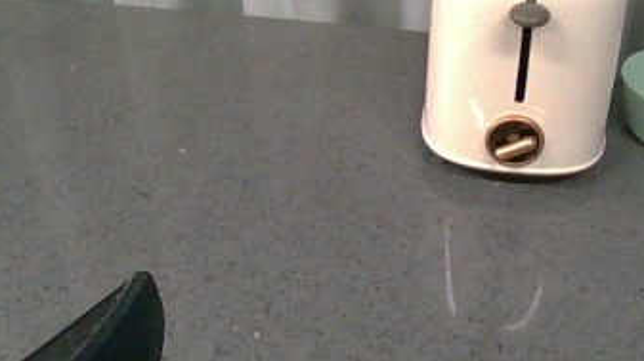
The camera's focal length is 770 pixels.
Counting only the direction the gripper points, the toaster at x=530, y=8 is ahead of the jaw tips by 357 mm.
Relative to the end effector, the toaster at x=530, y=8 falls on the right.
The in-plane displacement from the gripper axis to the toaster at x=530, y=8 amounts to 74 mm right and 88 mm down.
